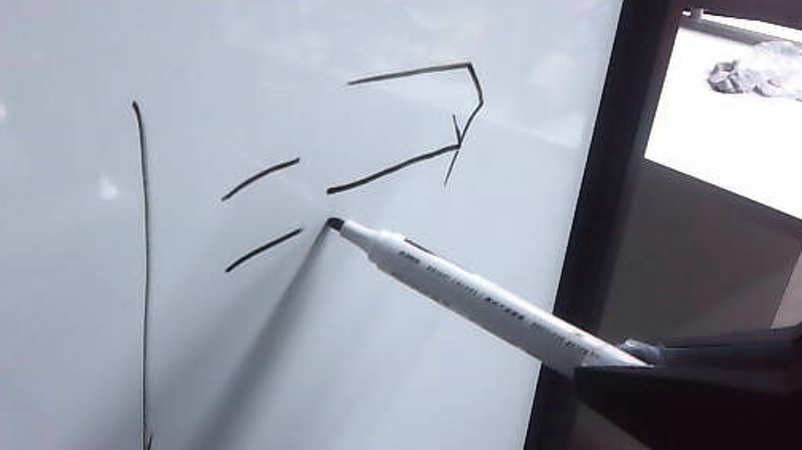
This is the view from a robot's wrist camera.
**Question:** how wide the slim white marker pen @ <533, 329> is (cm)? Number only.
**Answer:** 1.4

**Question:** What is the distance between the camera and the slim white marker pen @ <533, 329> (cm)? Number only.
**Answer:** 23.1

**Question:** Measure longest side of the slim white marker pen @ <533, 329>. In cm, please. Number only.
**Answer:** 10.9

